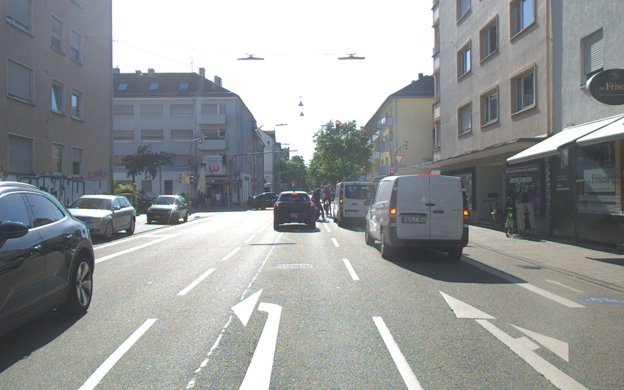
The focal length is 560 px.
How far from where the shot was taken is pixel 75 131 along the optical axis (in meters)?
27.4

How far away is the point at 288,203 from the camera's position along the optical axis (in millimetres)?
23020

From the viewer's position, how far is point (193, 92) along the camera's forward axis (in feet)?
217

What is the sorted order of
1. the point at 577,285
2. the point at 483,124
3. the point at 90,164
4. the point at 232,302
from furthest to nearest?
the point at 90,164 > the point at 483,124 > the point at 577,285 > the point at 232,302

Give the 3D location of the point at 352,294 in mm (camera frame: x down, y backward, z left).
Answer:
(1400, -8188, -592)

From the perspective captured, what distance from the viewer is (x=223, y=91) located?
66192 millimetres

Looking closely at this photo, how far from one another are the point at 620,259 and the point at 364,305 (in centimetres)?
756

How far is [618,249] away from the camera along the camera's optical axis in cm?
1363

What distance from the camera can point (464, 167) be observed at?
27810 millimetres

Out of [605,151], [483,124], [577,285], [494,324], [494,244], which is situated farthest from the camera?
[483,124]

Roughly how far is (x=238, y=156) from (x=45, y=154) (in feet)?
138

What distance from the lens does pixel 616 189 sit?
46.4ft

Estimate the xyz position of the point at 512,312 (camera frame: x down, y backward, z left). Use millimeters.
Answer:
(1431, -7071, -2545)

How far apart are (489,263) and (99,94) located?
2508cm

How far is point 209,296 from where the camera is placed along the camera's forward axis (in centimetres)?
817

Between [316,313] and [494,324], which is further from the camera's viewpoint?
[316,313]

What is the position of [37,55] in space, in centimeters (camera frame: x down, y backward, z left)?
(-559, -2353, 1160)

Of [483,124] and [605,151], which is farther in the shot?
[483,124]

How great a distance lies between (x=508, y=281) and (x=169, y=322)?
5900mm

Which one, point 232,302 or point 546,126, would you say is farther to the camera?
point 546,126

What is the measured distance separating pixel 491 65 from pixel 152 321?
20.5 meters

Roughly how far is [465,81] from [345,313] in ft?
74.1

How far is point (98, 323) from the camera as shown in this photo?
6637mm
